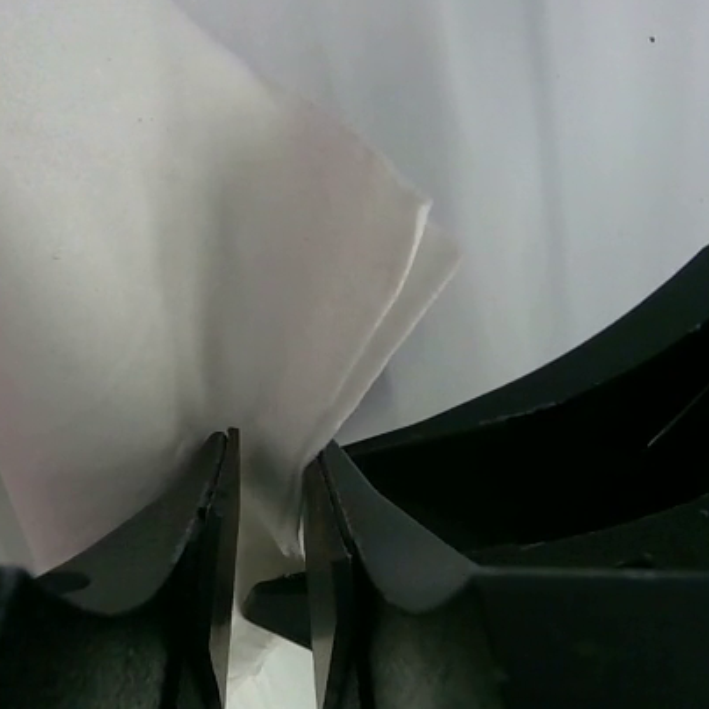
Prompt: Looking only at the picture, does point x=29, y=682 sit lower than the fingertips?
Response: Yes.

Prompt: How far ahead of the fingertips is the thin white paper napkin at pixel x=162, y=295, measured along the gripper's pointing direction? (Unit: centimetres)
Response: The thin white paper napkin at pixel x=162, y=295 is 1.9 centimetres ahead.

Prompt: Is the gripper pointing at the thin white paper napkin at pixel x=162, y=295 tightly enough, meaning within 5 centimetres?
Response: Yes

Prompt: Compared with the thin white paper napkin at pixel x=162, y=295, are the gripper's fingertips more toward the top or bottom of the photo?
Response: The gripper's fingertips are closer to the bottom edge than the thin white paper napkin at pixel x=162, y=295.

